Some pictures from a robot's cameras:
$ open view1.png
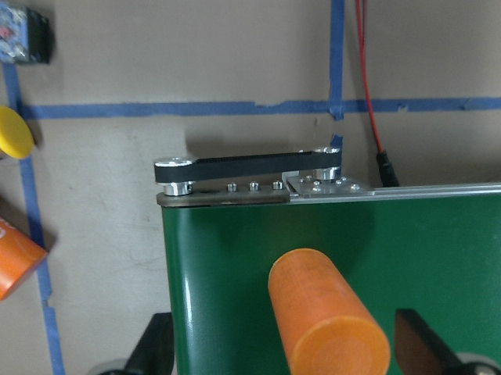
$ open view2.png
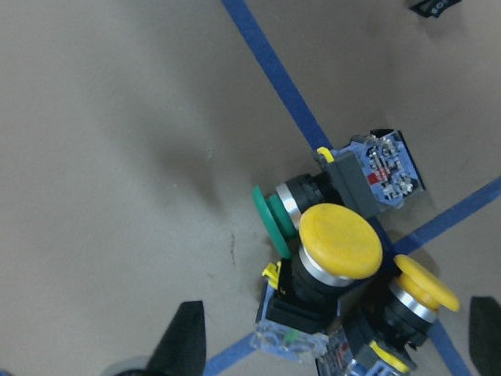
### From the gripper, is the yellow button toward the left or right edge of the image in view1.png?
Left.

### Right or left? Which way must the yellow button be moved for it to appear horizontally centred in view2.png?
Left.

